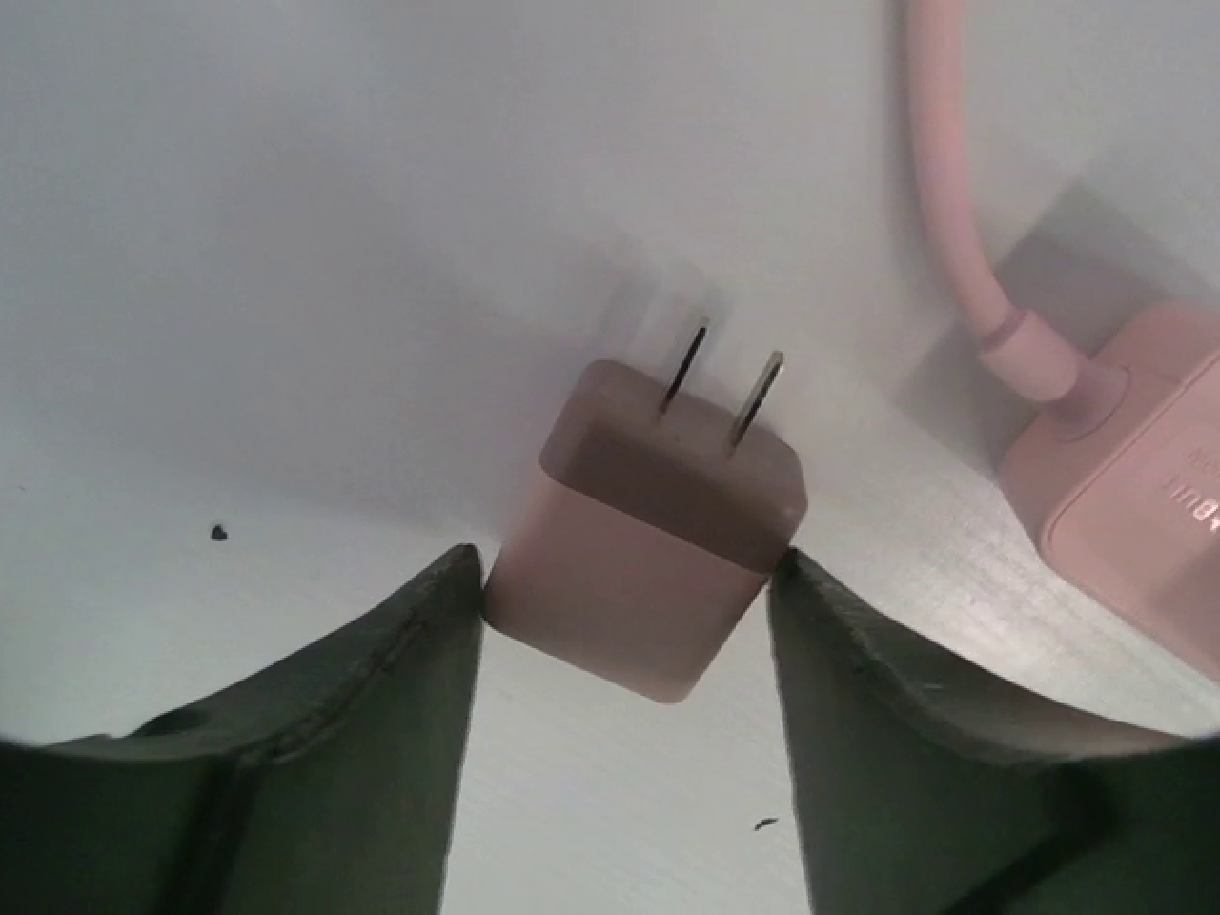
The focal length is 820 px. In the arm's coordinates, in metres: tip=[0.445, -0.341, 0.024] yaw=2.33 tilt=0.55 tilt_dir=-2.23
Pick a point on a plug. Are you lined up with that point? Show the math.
Plug: pixel (649, 542)
Where the gripper would land: (624, 558)
Offset right in the image ≈ 0.006 m
Offset up in the image ≈ 0.012 m
Image right, in the arm's axes = (cos(yaw), sin(yaw)) = (cos(2.33), sin(2.33)) = (-0.688, 0.725)
Image up, in the arm's axes = (-sin(yaw), cos(yaw)) = (-0.725, -0.688)
Move = offset right × image right + offset up × image up = 0.006 × (-0.688, 0.725) + 0.012 × (-0.725, -0.688) = (-0.013, -0.004) m
New position = tip + move = (0.445, -0.341) + (-0.013, -0.004) = (0.432, -0.345) m
Distance to move = √((-0.013)² + (-0.004)²) = 0.014 m
Lined up (within 0.02 m)? 0.014 < 0.02, so yes
